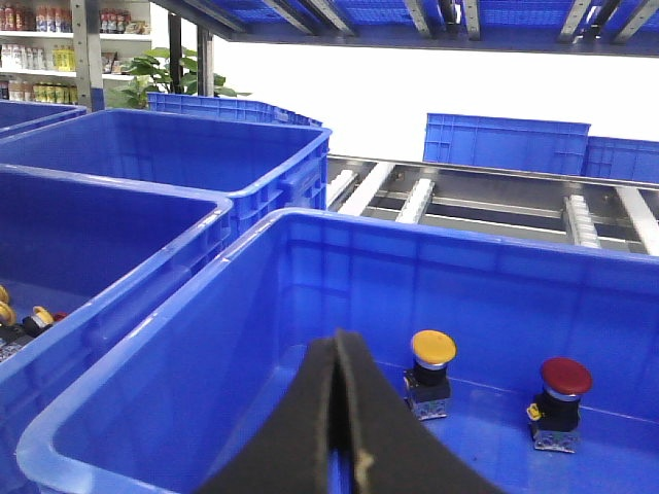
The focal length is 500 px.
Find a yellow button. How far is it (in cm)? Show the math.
Position in the image: (434, 347)
Edge pixels: (412, 347), (455, 347)
Size in pixels = 455 − 412 = 43 px
Physical size ≈ 3.5 cm
Depth = focal length × physical size ÷ size in pixels = 500 × 3.5 ÷ 43 = 40.7 cm
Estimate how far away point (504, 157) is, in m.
1.099
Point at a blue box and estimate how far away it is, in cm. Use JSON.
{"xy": [458, 139], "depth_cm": 112.1}
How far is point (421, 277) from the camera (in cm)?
44.5
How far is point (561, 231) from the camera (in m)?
0.937
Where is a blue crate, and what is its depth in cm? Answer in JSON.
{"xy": [145, 422], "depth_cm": 30.0}
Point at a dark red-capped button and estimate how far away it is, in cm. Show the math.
Position in the image: (563, 375)
Edge pixels: (542, 376), (591, 376)
Size in pixels = 591 − 542 = 49 px
Physical size ≈ 3.6 cm
Depth = focal length × physical size ÷ size in pixels = 500 × 3.6 ÷ 49 = 36.7 cm
